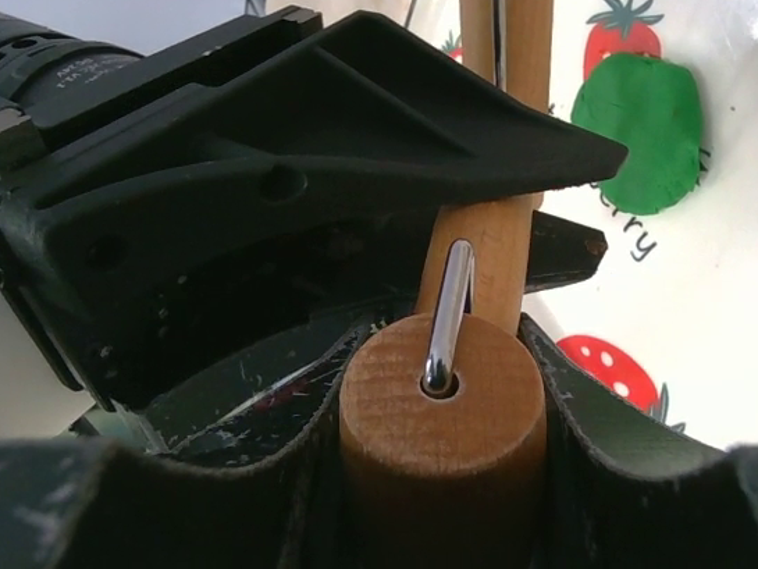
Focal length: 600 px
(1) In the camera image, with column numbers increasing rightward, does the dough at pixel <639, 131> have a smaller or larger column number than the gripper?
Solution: larger
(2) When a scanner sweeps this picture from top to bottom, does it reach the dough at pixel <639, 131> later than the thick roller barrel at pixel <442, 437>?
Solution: no
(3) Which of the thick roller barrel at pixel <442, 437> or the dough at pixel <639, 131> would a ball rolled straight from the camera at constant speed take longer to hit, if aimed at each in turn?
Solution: the dough
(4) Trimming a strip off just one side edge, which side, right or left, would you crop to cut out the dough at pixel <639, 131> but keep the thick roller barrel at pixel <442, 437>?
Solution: right
